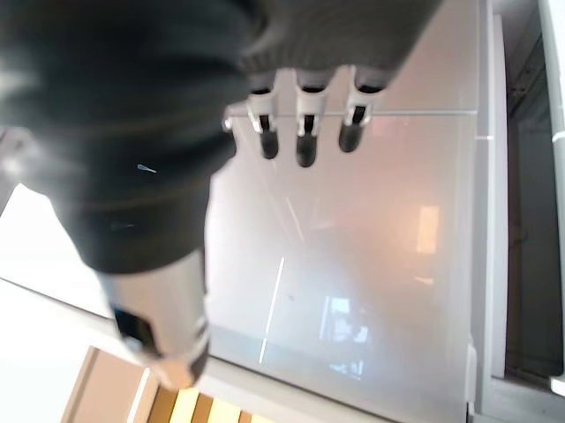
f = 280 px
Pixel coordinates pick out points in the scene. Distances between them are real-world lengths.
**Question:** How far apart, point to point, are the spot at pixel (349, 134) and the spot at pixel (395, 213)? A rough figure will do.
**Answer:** Somewhere around 266 mm.

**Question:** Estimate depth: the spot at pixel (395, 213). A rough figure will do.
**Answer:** Around 394 mm.

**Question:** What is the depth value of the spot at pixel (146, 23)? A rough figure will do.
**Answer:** It's about 41 mm away.

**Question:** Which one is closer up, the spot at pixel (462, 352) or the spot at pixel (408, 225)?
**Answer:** The spot at pixel (462, 352), it seems.

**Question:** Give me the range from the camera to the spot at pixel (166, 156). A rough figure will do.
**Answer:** 54 mm, roughly.

